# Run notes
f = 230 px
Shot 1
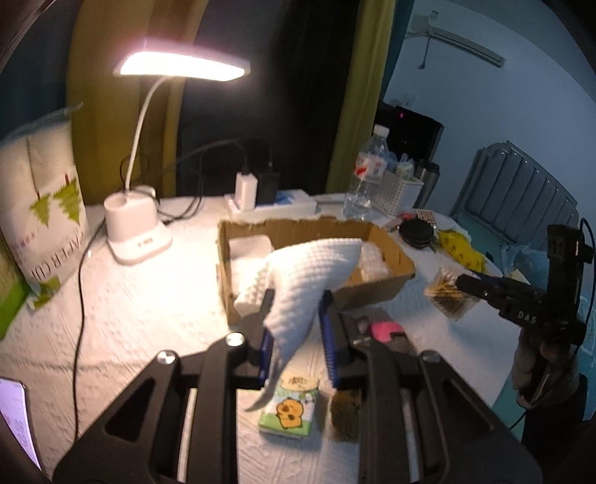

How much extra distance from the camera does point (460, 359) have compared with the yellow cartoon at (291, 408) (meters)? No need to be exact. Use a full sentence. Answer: The extra depth of point (460, 359) over the yellow cartoon at (291, 408) is 0.09 m.
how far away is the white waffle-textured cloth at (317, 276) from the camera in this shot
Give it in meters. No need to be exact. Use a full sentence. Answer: In camera coordinates, the white waffle-textured cloth at (317, 276) has a depth of 0.11 m.
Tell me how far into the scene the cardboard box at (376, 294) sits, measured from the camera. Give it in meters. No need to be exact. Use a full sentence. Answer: The distance between the camera and the cardboard box at (376, 294) comes out to 0.29 m.
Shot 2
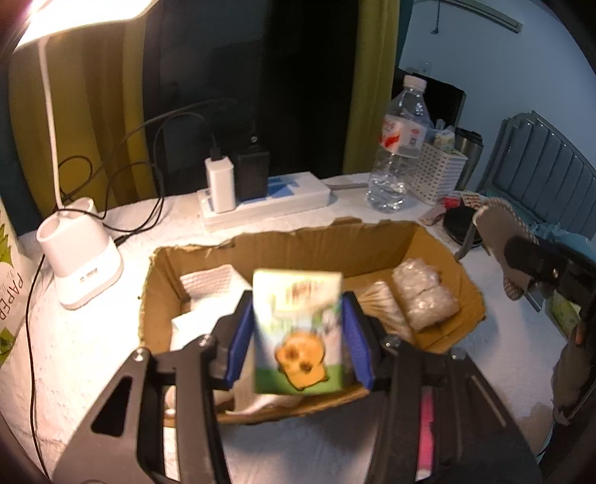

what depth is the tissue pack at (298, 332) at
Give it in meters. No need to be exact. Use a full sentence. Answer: The z-distance from the camera to the tissue pack at (298, 332) is 0.10 m.
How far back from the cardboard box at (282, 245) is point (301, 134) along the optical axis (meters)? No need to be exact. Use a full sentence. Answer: Along the viewing axis, point (301, 134) lies beyond the cardboard box at (282, 245) by 0.66 m.
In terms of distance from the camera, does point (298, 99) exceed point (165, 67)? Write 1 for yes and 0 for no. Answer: 1
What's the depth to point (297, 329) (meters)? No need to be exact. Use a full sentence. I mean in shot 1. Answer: Relative to the camera, point (297, 329) sits at a depth of 0.10 m.
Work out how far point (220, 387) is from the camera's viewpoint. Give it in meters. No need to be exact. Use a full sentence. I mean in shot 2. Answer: The depth at point (220, 387) is 0.07 m.
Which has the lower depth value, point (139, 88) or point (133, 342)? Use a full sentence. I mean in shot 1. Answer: Out of point (139, 88) and point (133, 342), closest to the camera is point (133, 342).
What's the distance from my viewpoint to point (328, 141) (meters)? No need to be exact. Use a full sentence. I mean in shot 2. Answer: Looking through the camera, point (328, 141) is about 0.94 m away.
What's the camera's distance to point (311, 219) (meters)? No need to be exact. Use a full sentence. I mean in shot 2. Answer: The distance between the camera and point (311, 219) comes out to 0.32 m.
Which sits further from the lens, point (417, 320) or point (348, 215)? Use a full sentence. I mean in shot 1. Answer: Depth comparison of point (348, 215) and point (417, 320): the farther is point (348, 215).
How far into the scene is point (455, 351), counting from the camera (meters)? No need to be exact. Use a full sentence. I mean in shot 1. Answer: The camera is separated from point (455, 351) by 0.26 m.
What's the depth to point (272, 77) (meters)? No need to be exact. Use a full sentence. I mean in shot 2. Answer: The camera sees point (272, 77) at a depth of 0.63 m.
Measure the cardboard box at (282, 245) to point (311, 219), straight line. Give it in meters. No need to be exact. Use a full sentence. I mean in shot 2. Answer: The estimated distance from point (311, 219) to the cardboard box at (282, 245) is 0.14 m.
